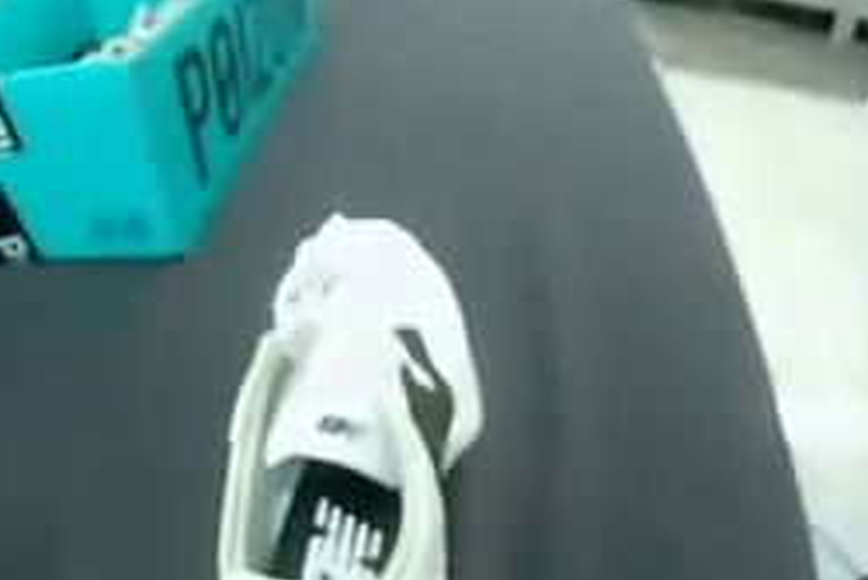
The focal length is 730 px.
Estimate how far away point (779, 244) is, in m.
1.774
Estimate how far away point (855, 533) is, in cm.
121.6
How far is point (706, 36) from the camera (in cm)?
270.9
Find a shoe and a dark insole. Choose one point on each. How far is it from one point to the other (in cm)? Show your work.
Shoe: pixel (359, 411), depth ≈ 30.4 cm
Dark insole: pixel (341, 522), depth ≈ 31.0 cm
Difference across the image ≈ 4.9 cm
Depth difference = 31.0 − 30.4 = 0.6 cm
Distance = √(difference across the image² + depth difference²) = √(4.9² + 0.6²) = 4.9 cm
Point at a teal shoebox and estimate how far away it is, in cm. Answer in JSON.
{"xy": [12, 151], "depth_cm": 40.9}
